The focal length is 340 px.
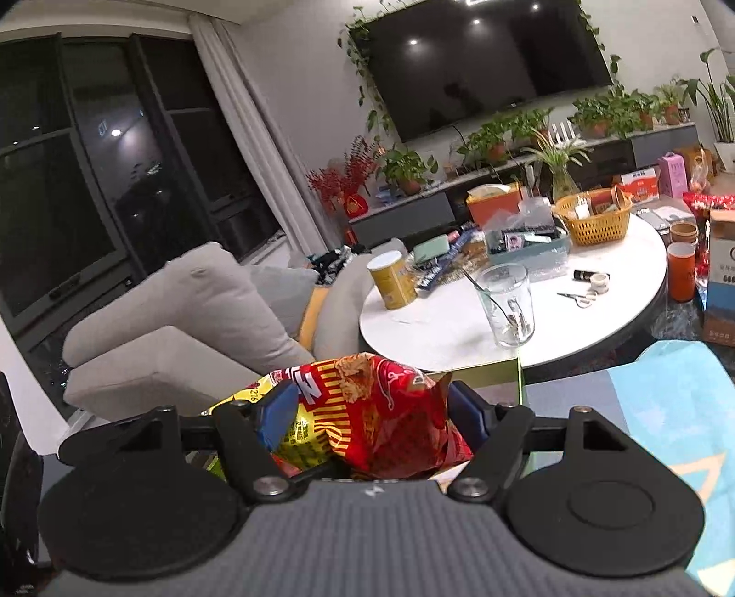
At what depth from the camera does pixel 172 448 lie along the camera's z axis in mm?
64

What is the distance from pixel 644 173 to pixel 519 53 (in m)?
1.09

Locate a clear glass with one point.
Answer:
[506, 306]

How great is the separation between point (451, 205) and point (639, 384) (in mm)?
2013

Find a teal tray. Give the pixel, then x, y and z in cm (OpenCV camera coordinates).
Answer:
(529, 251), at (31.2, -10.6, 61.9)

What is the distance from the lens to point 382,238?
2.27 metres

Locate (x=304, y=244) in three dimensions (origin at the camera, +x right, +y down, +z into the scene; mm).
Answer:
(-450, -404, 2230)

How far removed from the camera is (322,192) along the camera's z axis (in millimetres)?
2261

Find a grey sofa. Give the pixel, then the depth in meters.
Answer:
(184, 322), 0.462 meters

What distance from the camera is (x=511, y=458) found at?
6.5 centimetres

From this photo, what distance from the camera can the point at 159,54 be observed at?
1.39m

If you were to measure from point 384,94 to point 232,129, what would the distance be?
3.388ft

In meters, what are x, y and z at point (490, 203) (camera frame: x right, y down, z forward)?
(0.360, -0.309, 0.964)

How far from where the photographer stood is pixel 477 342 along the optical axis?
56.4 centimetres

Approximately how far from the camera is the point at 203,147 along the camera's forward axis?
1743 millimetres

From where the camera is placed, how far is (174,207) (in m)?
1.55

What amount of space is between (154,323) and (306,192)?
1965 mm

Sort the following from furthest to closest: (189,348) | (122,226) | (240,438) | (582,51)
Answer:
(582,51)
(122,226)
(189,348)
(240,438)

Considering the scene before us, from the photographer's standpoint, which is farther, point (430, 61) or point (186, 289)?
point (430, 61)

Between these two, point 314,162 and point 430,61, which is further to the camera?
point 314,162
